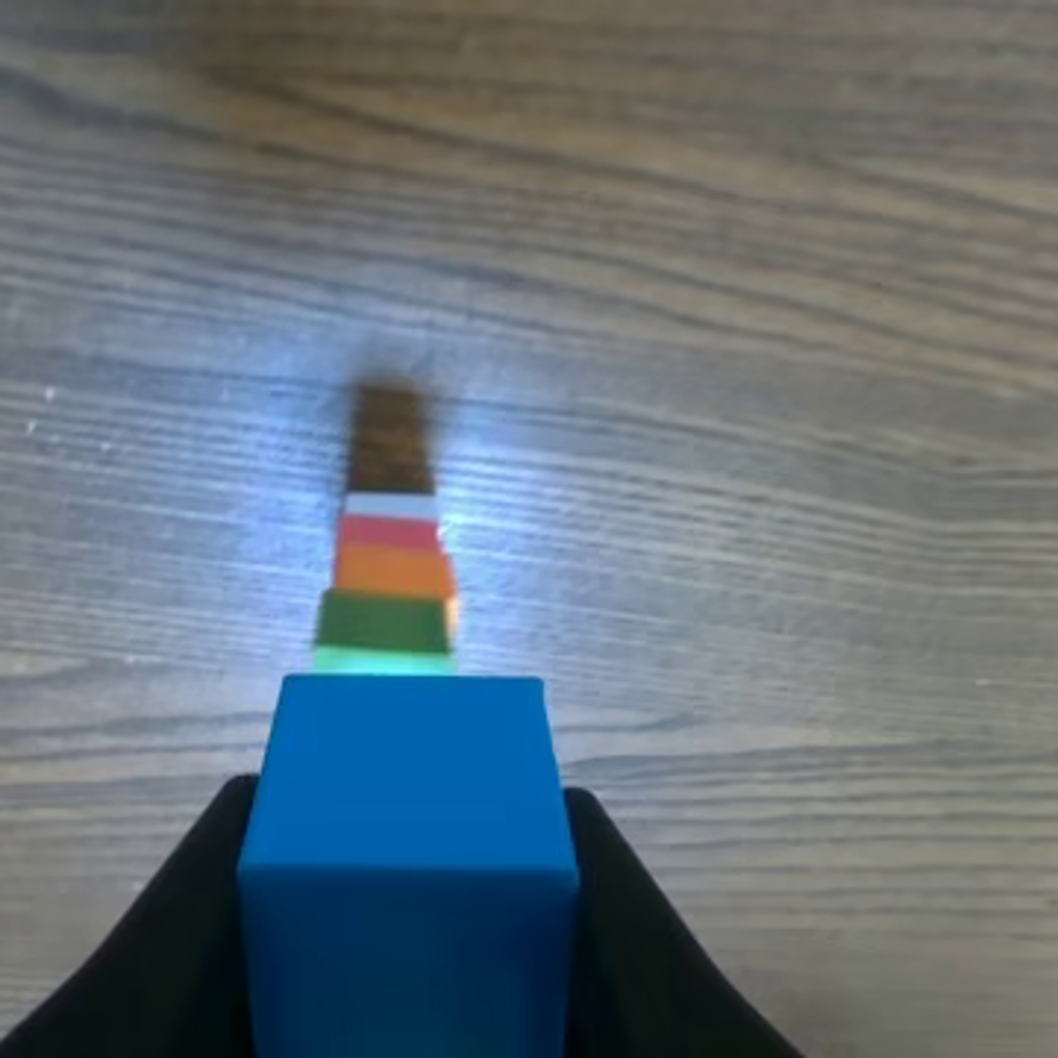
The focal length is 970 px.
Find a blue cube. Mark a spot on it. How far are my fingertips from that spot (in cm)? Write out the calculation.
Where the fingertips would meet: pixel (409, 835), depth ≈ 9.9 cm
Blue cube: pixel (407, 880), depth ≈ 7.2 cm
Forward = object depth - fingertip depth = 7.2 - 9.9 = -2.7 cm
Right of the fingertips ≈ 0.0 cm
Down from the fingertips ≈ -0.5 cm
Straight-line distance = √(forward² + right² + down²) = √((-2.7)² + 0.0² + (-0.5)²) = 2.7 cm
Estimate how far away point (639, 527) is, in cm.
27.5
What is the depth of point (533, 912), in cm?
7.2
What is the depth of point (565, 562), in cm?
27.7
